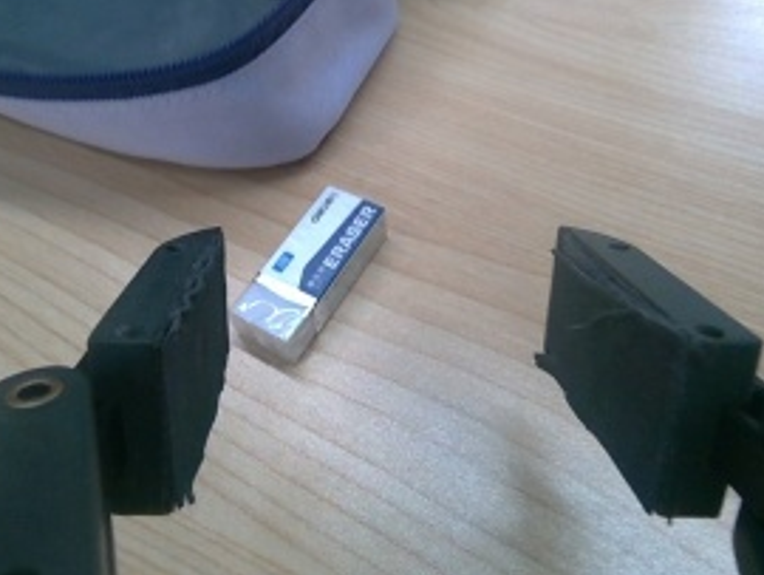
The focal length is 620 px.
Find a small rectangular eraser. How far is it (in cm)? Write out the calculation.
Pixel: (290, 301)
Edge pixels: (252, 351), (365, 199)
Size in pixels = √((365 - 252)² + (351 - 199)²) = 189 px
Actual size ≈ 4.6 cm
Distance = focal length × actual size / size in pixels = 620 × 4.6 / 189 = 15.1 cm
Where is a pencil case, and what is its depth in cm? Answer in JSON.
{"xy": [168, 26], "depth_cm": 22.1}
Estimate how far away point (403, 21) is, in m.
0.219
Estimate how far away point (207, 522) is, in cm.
12.4
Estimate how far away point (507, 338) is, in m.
0.140
